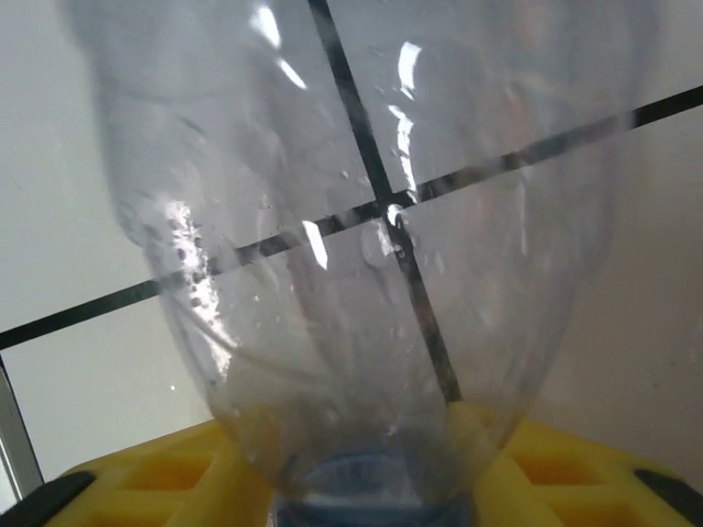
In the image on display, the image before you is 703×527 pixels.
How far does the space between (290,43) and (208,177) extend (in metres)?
0.04

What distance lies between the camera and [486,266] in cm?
9.6

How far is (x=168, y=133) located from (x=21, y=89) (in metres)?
0.04

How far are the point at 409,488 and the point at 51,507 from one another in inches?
2.16

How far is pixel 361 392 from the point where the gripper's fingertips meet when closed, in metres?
0.008

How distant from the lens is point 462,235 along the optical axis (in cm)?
9.6

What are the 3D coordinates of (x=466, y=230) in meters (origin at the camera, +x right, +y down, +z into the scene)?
(0.025, -0.008, 0.096)

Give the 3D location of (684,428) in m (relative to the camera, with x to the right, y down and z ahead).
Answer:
(0.073, 0.035, 0.094)

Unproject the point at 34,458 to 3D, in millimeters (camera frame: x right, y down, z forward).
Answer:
(-75, 45, 102)

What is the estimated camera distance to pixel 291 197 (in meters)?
0.10

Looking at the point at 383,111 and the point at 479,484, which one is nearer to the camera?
the point at 479,484

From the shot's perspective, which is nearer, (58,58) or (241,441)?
(241,441)

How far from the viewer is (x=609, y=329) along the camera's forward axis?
0.10 meters

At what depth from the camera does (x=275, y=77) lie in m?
0.10

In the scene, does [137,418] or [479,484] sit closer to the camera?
[479,484]

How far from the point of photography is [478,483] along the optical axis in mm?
72

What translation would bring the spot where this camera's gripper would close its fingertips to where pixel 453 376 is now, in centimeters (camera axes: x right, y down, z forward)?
(2.1, -1.0, 0.4)

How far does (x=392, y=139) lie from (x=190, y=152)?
0.151ft

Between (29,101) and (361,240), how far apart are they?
0.278ft

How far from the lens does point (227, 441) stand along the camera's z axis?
0.251 ft

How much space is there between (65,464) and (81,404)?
0.01 m

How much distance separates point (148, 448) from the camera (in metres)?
0.07

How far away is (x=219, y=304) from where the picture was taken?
99 mm

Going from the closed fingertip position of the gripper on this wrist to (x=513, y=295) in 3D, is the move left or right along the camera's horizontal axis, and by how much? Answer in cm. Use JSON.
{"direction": "right", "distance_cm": 3.4}
